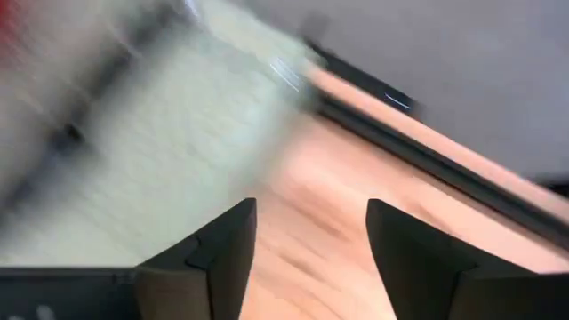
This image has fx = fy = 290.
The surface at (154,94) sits 32 cm from the camera.
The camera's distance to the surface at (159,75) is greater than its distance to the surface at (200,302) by 27 cm.
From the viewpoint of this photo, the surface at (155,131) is 32 cm away.
